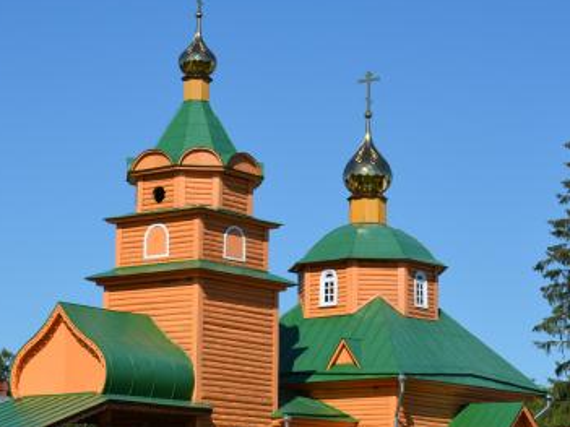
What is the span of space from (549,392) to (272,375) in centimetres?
1381

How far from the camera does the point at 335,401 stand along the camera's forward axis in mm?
38073

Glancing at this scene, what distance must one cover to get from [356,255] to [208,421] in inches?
344

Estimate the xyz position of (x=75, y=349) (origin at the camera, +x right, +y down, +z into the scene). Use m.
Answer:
(-4.65, 3.03, 32.83)

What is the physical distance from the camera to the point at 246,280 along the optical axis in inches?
1397

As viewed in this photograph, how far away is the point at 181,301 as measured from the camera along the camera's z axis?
34660 millimetres

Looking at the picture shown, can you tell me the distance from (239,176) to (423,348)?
23.4 feet

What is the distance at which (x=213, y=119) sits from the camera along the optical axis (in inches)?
1463

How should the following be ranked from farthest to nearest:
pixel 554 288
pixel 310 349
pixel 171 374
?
pixel 554 288 → pixel 310 349 → pixel 171 374

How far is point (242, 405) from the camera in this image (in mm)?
35034

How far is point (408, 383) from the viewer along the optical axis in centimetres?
3717

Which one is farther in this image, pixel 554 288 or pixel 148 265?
pixel 554 288

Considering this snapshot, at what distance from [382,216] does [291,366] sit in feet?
20.5

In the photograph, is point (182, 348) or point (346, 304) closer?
point (182, 348)

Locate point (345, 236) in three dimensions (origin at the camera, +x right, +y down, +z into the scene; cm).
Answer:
(170, 65, 4219)

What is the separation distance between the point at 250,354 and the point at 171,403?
3.39 m

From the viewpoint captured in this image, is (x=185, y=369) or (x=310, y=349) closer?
(x=185, y=369)

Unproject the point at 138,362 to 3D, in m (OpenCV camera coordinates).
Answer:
(-3.22, 3.29, 32.60)

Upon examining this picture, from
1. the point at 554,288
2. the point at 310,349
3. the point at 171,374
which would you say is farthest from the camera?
the point at 554,288

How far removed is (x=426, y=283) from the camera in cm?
4193

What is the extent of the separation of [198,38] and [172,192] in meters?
4.90

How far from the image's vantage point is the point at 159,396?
33037 millimetres

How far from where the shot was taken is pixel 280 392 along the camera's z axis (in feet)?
129
